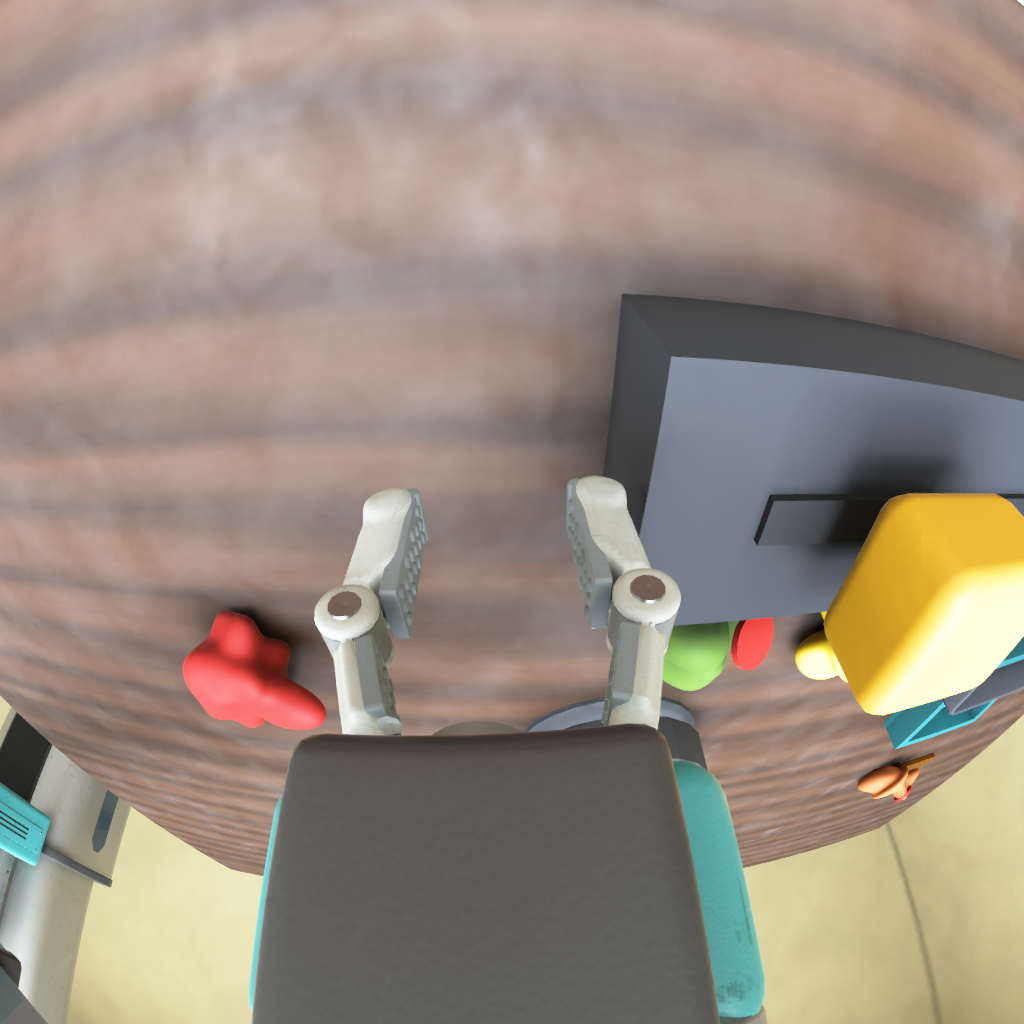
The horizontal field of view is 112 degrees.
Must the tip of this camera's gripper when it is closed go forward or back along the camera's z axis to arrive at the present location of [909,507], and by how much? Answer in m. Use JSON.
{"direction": "back", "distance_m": 0.024}

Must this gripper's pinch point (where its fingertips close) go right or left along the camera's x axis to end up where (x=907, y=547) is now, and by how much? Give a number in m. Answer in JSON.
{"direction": "right", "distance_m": 0.092}

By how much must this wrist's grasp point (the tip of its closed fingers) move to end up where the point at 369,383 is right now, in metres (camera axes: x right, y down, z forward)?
(-0.042, -0.046, 0.039)

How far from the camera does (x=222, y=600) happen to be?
22.4 cm

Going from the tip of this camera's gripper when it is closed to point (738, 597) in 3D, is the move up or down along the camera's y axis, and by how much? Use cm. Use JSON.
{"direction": "down", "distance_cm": 2.2}

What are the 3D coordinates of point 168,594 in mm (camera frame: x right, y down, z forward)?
(-173, 41, 221)

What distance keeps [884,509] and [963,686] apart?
6.0 centimetres

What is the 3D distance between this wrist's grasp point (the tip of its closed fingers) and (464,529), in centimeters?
8.0

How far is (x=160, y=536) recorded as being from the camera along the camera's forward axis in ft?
0.647

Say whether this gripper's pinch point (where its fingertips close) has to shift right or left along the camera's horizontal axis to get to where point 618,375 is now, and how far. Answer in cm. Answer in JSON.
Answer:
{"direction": "right", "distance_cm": 3.6}

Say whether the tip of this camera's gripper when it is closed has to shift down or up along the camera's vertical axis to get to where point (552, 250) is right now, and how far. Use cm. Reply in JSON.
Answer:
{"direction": "up", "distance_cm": 7.9}

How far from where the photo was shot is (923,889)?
5.186 feet

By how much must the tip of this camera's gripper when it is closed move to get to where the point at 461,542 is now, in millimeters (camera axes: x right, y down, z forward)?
(-16, 7, 83)

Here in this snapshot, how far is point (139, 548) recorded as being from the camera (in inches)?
7.93

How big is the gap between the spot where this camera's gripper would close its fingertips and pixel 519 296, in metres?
0.072

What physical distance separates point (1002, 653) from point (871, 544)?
0.180ft

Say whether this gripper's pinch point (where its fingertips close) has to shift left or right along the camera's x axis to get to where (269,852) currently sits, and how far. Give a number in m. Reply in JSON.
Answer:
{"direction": "left", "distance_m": 0.025}

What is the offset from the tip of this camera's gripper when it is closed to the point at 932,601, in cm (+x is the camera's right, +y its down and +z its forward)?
(9.2, 1.4, -3.6)

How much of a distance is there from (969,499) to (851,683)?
57mm

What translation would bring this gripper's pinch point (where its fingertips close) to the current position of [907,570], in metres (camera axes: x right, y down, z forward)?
(0.092, 0.008, -0.027)
